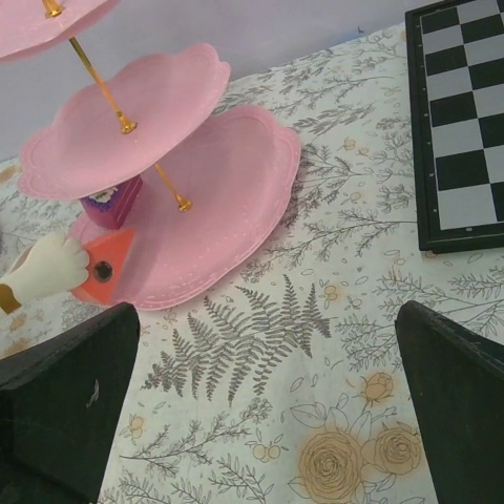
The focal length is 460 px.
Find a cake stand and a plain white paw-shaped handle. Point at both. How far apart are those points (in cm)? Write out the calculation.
Cake stand: at (223, 158), depth ≈ 48.5 cm
Plain white paw-shaped handle: at (49, 270), depth ≈ 32.3 cm
Offset in the image plane ≈ 15.8 cm
Depth offset = 48.5 − 32.3 = 16.2 cm
Straight-line distance = √(offset in the image plane² + depth offset²) = √(15.8² + 16.2²) = 22.6 cm
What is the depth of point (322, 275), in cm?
35.6
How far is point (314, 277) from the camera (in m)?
0.36
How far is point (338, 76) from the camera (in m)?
0.50
